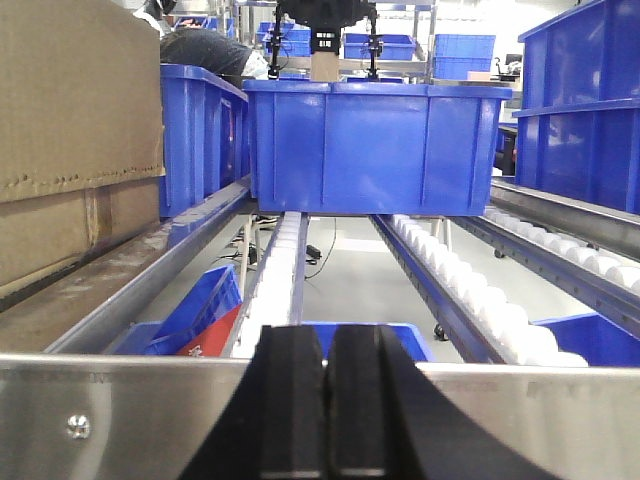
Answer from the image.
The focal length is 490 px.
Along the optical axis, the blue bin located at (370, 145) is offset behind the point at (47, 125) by 14 in.
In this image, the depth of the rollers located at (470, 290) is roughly 15 in.
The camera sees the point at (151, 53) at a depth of 19 in.
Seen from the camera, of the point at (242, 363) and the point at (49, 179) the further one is the point at (49, 179).
